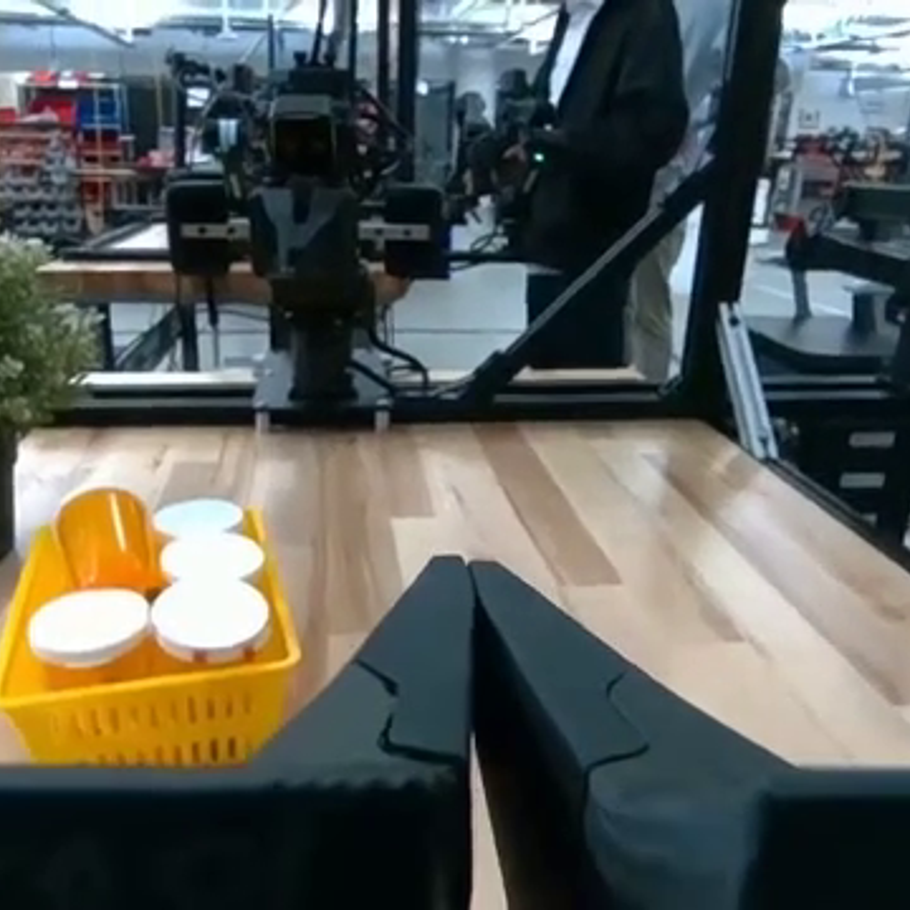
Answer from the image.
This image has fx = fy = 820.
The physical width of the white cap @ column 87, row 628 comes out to 46 millimetres.
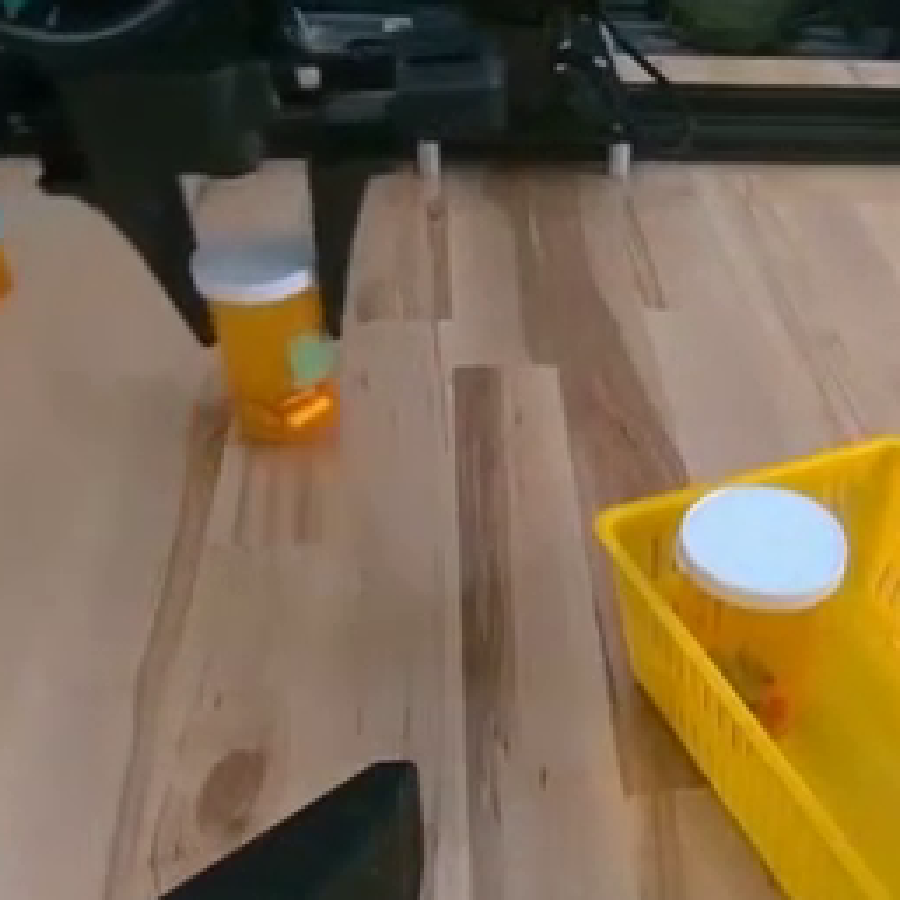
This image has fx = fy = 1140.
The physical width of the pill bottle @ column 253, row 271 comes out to 39 millimetres.
